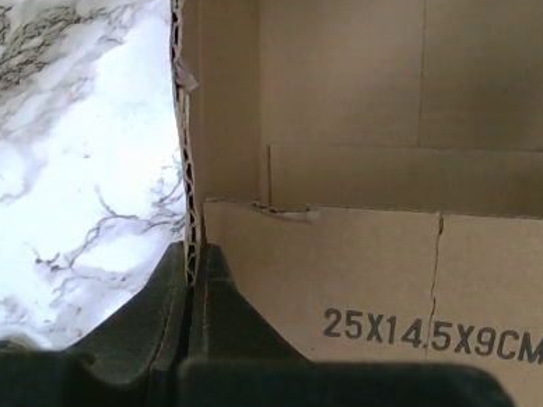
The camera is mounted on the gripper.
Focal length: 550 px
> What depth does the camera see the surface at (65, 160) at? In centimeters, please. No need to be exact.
28 centimeters
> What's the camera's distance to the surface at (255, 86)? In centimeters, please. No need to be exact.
24 centimeters
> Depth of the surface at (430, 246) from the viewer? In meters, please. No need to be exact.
0.16 meters
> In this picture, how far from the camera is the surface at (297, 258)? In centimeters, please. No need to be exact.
17 centimeters
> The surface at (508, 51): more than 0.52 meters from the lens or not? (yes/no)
no
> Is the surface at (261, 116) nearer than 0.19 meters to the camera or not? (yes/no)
no
